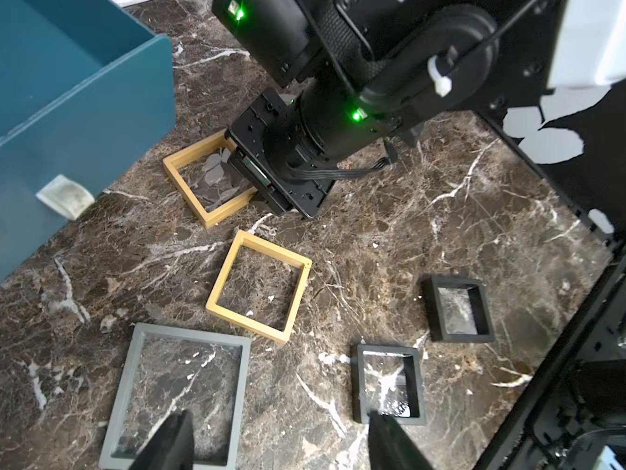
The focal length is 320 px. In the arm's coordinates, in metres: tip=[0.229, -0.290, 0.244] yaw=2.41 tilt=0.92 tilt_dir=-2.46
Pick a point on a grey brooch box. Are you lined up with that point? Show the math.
Grey brooch box: pixel (187, 381)
Going straight down, the gripper lands at: (239, 414)
Error right in the image ~ -0.050 m
Error up in the image ~ 0.027 m
Image right, in the arm's axes = (cos(yaw), sin(yaw)) = (cos(2.41), sin(2.41)) = (-0.744, 0.668)
Image up, in the arm's axes = (-sin(yaw), cos(yaw)) = (-0.668, -0.744)
Move = error right * image right + error up * image up = -0.050 * (-0.744, 0.668) + 0.027 * (-0.668, -0.744) = (0.019, -0.053) m
Goal = tip + move = (0.229, -0.290) + (0.019, -0.053) = (0.248, -0.343) m
Length of the move = sqrt(0.019**2 + (-0.053)**2) = 0.056 m
Lined up (within 0.02 m)? 0.056 >= 0.02, so no
